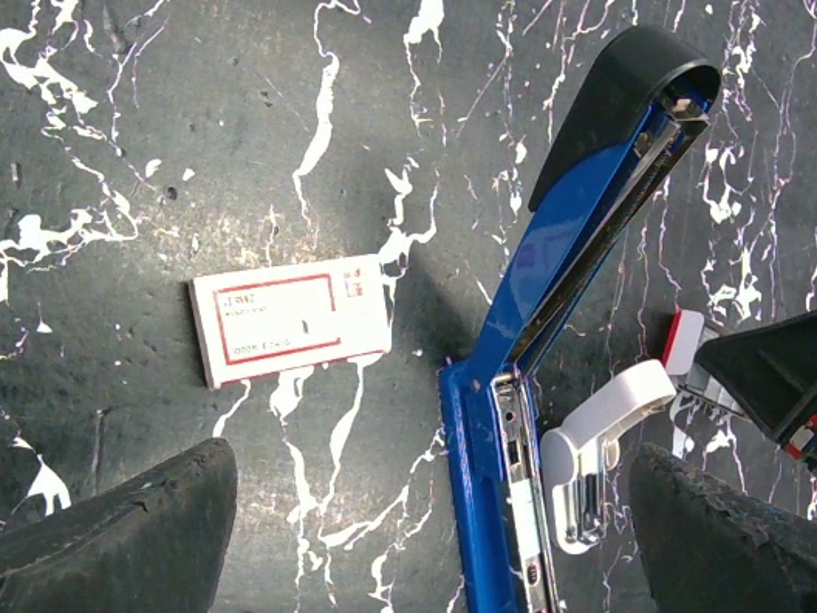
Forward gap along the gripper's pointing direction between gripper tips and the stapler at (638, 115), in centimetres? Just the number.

8.0

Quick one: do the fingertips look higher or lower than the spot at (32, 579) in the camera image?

higher

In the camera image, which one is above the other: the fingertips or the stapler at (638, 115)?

the stapler at (638, 115)

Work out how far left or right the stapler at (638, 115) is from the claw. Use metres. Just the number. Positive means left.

-0.053

